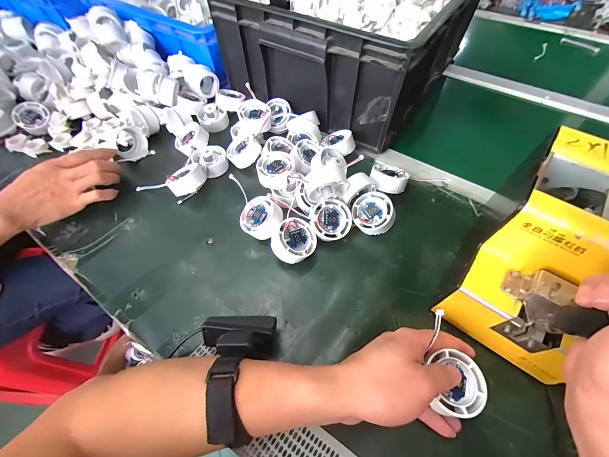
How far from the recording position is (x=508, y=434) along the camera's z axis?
24.9 cm

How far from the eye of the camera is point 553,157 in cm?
24.6

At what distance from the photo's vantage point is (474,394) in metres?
0.24

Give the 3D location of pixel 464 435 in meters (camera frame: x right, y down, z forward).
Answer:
(0.150, 0.194, 0.249)

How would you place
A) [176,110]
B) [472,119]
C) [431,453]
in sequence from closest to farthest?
[431,453]
[176,110]
[472,119]

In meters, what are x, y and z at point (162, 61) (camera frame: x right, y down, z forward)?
(-0.282, -0.331, 0.527)

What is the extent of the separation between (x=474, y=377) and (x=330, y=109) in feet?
1.33

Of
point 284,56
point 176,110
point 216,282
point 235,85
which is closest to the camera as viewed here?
point 216,282

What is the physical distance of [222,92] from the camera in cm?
49.8

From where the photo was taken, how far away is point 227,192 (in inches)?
16.47

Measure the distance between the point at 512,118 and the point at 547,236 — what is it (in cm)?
99.2

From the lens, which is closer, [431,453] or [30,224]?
[431,453]

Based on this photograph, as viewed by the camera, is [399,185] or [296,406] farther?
[399,185]

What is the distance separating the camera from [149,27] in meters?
0.52

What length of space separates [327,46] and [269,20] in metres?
0.10

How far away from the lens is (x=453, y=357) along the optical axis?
0.831ft

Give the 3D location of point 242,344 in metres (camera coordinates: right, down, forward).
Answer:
(-0.057, 0.106, 0.243)

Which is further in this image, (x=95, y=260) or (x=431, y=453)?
(x=95, y=260)

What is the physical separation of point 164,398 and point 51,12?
2.889ft

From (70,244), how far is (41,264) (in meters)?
0.33

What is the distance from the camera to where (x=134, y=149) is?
471 mm

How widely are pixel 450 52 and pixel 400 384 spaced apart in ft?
2.19

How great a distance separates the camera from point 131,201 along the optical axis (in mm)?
416
